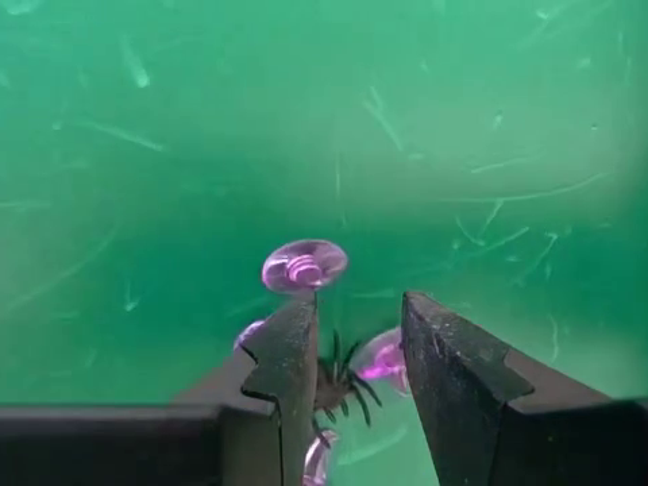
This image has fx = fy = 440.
Operator: Gripper-to-black spider seen at column 340, row 381 alignment offset, please. I need it in cm.
Robot: left by 0.7 centimetres; down by 3.1 centimetres
Operator: Forward distance along the approach axis, fingertips to the black spider seen at column 340, row 381? I need it in cm.
Robot: 1.5 centimetres
